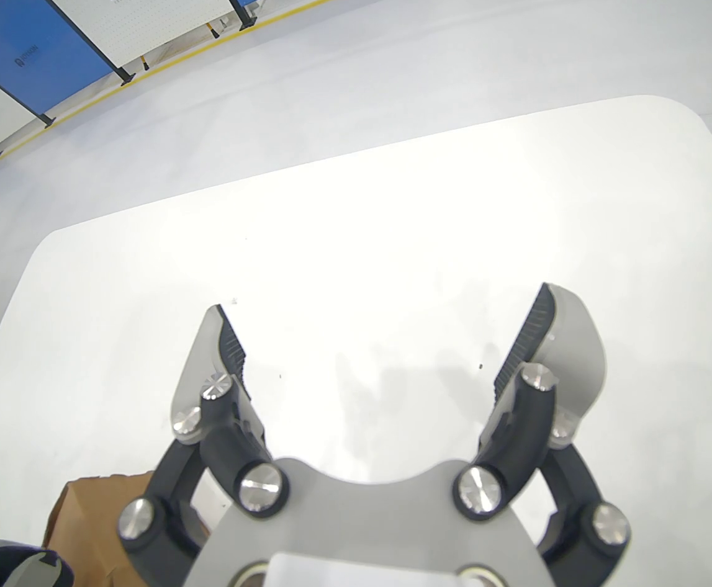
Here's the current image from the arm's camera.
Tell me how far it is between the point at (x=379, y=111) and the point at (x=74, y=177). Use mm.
Roughly 2632 mm in a straight line.
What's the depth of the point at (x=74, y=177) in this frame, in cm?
Estimated at 238.1 cm.
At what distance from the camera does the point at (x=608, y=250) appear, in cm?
The camera is 22.5 cm from the point at (x=608, y=250).
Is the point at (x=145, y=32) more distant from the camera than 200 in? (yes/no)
No
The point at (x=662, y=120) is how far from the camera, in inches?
Close to 9.9 in.
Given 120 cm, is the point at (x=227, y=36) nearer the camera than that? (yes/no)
No
